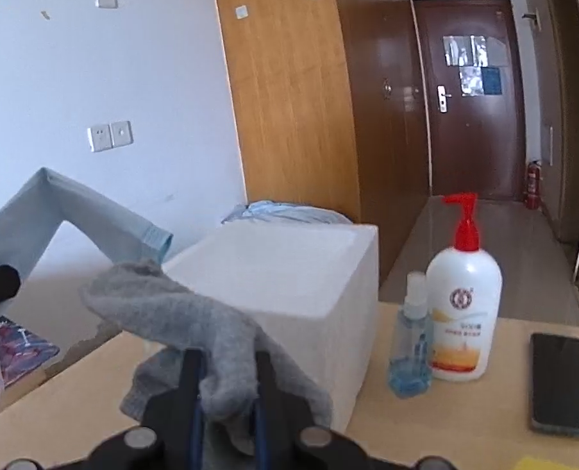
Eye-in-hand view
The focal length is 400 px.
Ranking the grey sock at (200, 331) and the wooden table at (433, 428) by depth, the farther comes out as the wooden table.
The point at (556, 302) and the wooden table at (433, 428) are 2.00 m apart.
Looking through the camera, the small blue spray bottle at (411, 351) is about 0.36 m away.
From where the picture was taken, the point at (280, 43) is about 1.62 m away.
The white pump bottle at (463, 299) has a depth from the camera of 0.35 m.
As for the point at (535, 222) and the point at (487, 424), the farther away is the point at (535, 222).
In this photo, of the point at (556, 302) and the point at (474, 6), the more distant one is the point at (474, 6).
